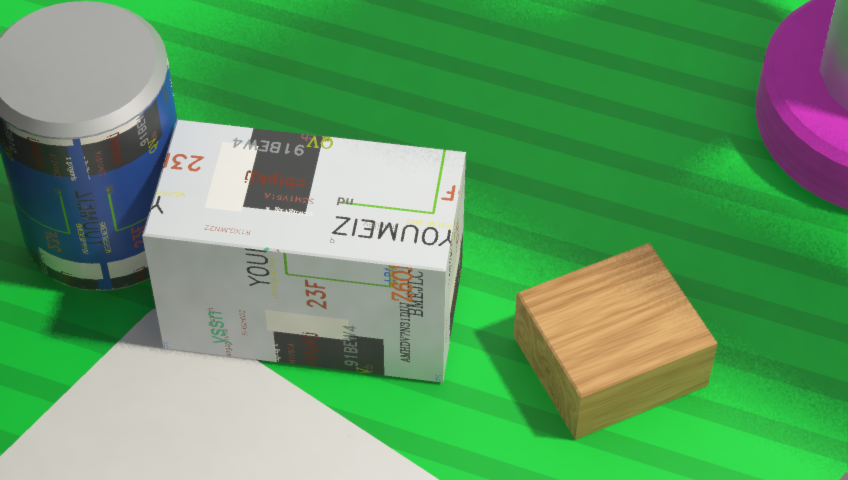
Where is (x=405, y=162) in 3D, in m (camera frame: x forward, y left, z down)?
(0.755, 0.007, -0.031)

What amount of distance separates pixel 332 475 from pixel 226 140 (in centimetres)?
14.2

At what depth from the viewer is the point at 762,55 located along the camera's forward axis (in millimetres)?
902

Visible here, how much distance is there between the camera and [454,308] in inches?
31.64

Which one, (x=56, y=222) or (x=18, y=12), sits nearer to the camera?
(x=56, y=222)

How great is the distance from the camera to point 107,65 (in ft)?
2.452

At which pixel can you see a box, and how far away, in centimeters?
[307,249], 72.8 centimeters

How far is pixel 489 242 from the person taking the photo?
0.833m

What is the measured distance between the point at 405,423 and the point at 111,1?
0.283 metres

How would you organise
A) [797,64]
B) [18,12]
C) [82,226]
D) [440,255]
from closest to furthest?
1. [440,255]
2. [82,226]
3. [797,64]
4. [18,12]

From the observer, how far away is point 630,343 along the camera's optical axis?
0.760 meters

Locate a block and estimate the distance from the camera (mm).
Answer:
(613, 340), 761 mm

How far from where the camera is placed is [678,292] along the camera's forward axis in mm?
776

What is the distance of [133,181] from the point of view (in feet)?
2.502

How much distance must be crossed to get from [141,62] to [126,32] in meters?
0.018

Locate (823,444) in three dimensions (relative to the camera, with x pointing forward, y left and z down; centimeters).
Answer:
(77.0, -16.4, 8.4)

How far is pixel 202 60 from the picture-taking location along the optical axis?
89.8 centimetres

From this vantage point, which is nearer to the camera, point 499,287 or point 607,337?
point 607,337

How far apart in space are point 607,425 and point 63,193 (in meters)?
0.241
